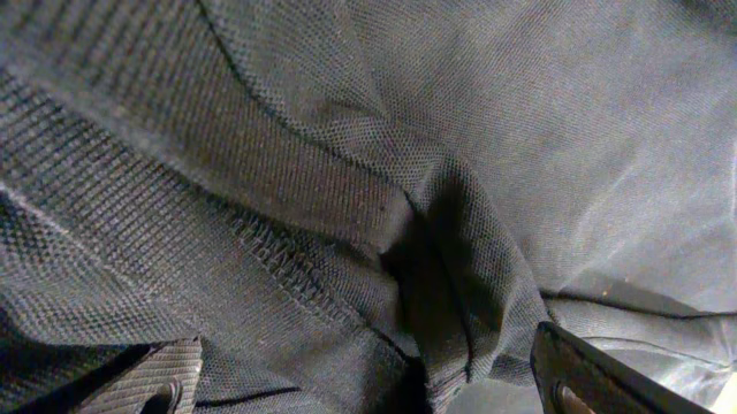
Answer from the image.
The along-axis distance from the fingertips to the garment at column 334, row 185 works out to 18 mm.
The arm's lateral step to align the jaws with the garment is 8 mm left.
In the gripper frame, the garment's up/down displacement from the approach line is 35 mm up.
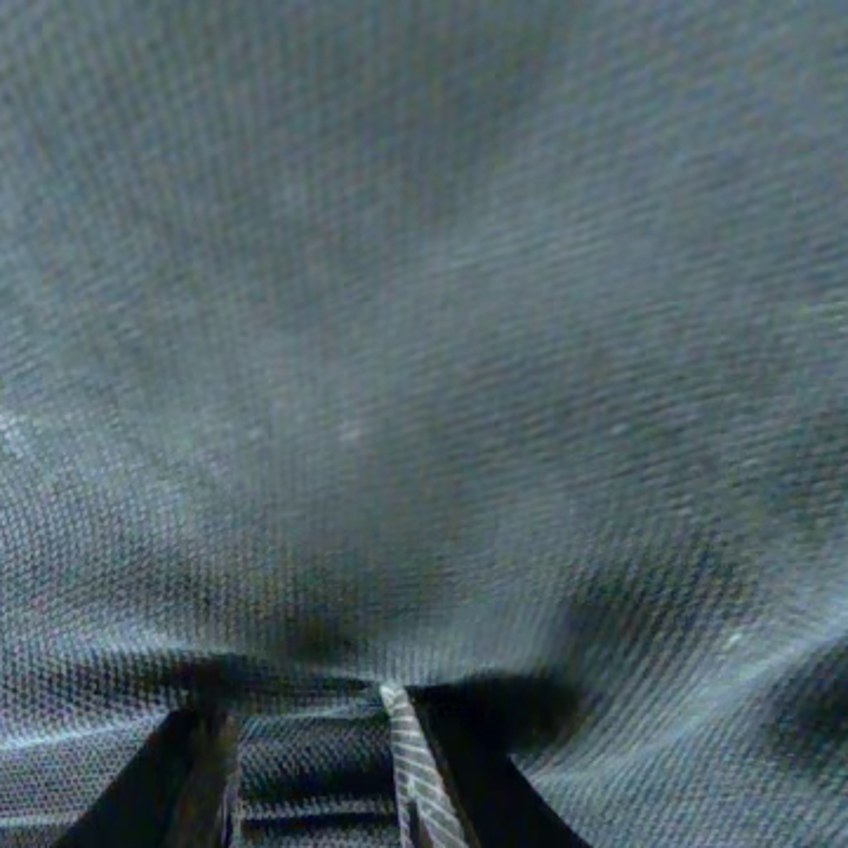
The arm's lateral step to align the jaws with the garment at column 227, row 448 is 10 mm left.
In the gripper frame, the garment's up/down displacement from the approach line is 40 mm up.
